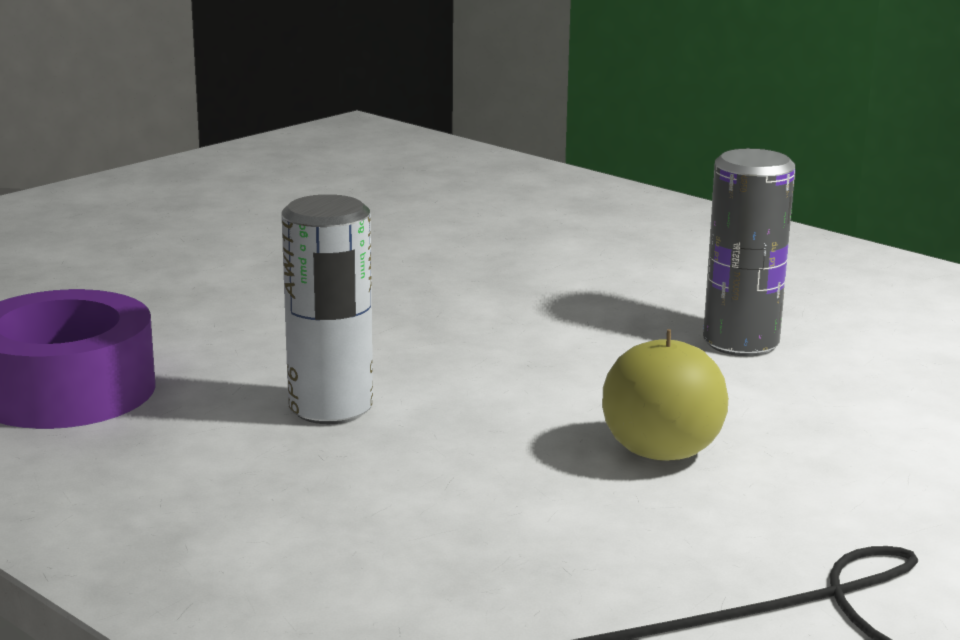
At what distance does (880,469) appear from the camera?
939 mm

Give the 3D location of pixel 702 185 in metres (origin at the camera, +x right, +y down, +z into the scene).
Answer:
(0.335, -0.202, 2.412)

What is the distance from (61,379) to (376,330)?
0.24 meters

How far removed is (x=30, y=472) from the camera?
3.029ft

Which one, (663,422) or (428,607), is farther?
(663,422)

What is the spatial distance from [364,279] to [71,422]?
20.0 centimetres

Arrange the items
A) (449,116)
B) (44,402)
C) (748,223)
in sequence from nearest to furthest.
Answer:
(44,402)
(748,223)
(449,116)

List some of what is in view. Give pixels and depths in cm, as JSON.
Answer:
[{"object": "can", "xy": [748, 251], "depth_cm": 106.4}]

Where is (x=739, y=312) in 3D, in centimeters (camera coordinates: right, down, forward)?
(17.5, -0.5, 108.1)

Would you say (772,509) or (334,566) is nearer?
(334,566)

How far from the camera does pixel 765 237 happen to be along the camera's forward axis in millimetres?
1061

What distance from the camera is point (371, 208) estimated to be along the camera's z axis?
139.5 centimetres

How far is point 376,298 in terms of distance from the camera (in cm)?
119.1

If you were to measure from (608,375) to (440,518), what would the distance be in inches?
5.45

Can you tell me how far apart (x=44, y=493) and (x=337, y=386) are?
7.24 inches

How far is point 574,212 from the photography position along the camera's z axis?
4.564ft

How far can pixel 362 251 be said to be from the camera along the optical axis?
3.134 feet

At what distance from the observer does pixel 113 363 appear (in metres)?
0.98
